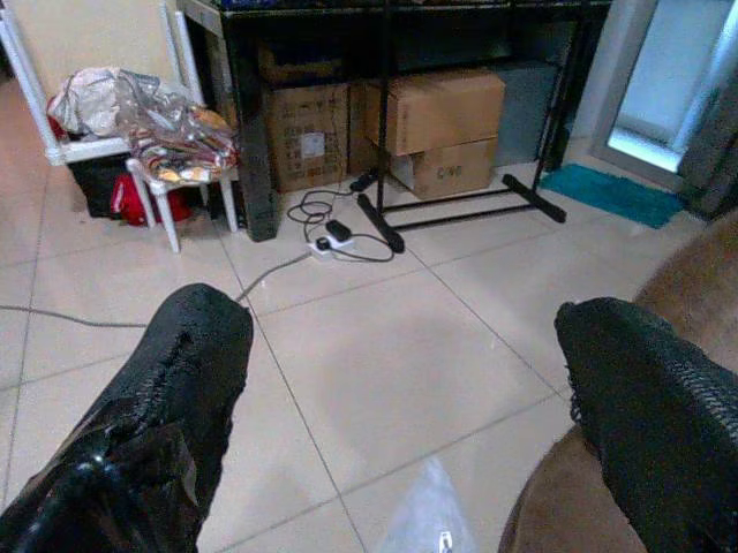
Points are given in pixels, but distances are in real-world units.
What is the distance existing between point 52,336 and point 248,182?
67.9 centimetres

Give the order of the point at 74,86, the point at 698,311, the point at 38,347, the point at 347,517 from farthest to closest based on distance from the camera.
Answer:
the point at 74,86 → the point at 38,347 → the point at 347,517 → the point at 698,311

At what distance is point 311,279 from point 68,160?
903mm

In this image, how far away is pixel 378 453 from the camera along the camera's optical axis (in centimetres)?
97.5

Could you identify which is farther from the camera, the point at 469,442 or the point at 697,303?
the point at 469,442

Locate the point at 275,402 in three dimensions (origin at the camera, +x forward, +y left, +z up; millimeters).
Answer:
(1068, 216, -295)

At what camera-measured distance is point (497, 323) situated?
128.0 centimetres

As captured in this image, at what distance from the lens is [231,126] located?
153.3 cm

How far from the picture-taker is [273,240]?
158.6 centimetres

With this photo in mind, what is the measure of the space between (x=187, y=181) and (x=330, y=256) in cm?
48.2

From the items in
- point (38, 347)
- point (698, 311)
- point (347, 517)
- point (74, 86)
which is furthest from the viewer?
point (74, 86)

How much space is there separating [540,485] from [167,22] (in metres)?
1.90

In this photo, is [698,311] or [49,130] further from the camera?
[49,130]

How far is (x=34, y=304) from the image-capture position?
1.32m

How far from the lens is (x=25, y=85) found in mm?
1454

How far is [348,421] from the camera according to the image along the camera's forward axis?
1.03 metres

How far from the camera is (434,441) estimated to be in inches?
39.23

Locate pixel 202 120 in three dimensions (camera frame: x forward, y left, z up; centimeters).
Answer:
(137.5, 49.1, 44.6)

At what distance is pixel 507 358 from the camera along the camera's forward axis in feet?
3.86

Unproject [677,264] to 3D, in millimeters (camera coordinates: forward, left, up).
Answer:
(500, -326, 9)

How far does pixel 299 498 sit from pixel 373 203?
3.721ft

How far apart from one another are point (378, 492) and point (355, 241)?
2.818 feet
